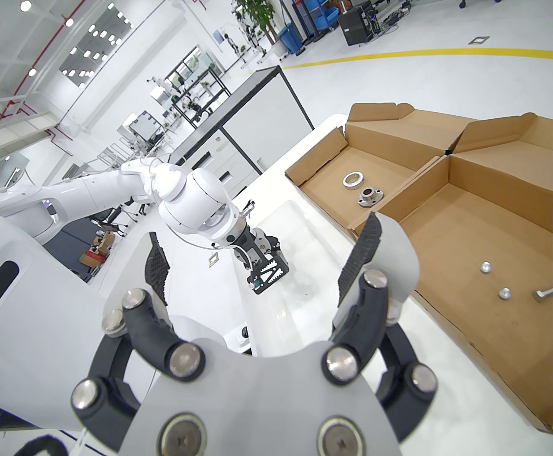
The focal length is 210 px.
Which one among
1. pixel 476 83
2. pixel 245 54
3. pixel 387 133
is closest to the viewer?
pixel 387 133

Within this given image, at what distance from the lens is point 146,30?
4255 millimetres

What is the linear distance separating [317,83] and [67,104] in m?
5.659

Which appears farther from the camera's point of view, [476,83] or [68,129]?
[68,129]

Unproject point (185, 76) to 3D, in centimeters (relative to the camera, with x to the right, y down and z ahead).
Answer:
(-182.7, -344.8, 479.0)

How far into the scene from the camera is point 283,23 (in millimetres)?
4220

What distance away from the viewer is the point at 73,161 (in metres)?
5.099

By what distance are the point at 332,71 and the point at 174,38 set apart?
152.62 inches

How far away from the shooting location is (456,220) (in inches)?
13.02

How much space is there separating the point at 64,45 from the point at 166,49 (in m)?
2.034

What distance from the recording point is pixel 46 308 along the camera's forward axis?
0.925ft

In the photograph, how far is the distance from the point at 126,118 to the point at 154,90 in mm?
989

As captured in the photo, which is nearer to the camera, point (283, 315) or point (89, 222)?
point (283, 315)

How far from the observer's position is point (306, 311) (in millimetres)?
405

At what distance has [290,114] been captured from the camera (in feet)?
3.283

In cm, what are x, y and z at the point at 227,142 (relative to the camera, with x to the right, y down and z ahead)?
(-17.5, -37.5, 98.2)

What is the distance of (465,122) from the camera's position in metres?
0.484
